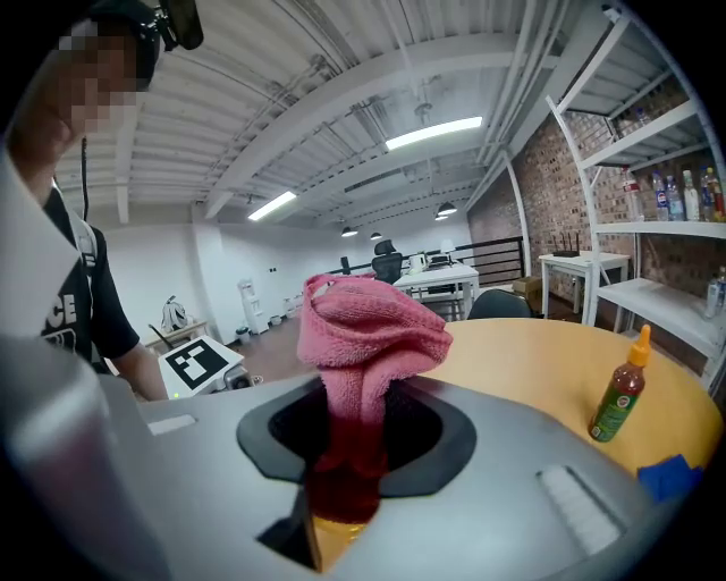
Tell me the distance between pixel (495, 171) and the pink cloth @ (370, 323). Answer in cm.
471

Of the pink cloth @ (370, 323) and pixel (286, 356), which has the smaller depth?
pink cloth @ (370, 323)

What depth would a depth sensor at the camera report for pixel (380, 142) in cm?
244

